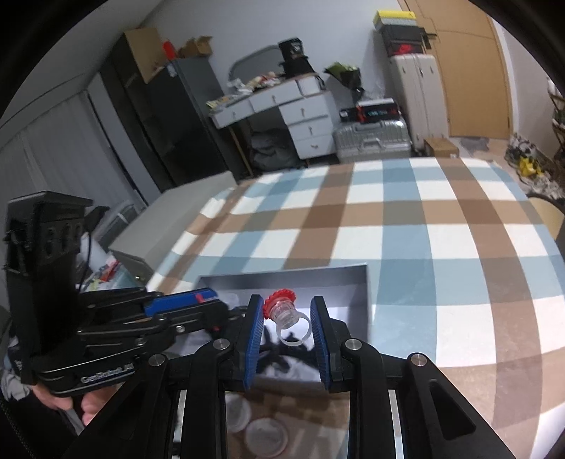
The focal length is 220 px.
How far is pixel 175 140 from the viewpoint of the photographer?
75.59 inches

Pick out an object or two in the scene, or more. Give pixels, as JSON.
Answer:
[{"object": "clear ring", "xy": [287, 318]}]

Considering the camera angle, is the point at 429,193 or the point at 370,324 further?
the point at 429,193

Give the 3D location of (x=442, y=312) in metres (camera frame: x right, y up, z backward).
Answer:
(0.151, -0.076, -0.154)

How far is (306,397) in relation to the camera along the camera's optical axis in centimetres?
14.5

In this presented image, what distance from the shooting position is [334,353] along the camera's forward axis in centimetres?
7.0

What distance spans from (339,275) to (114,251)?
72.9 centimetres

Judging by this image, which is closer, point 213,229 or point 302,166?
point 213,229

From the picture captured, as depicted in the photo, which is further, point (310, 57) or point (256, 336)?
point (310, 57)

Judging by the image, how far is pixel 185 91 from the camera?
1.488m

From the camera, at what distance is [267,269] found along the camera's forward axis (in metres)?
0.296

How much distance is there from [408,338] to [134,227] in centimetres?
79.4

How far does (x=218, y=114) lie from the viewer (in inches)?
63.67

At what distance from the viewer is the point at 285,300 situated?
11.9cm

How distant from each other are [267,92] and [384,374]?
1.678 meters

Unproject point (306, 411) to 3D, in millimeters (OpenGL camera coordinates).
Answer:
(19, -150, -134)

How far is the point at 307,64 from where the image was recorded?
4.053 ft

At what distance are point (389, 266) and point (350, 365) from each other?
0.606 feet
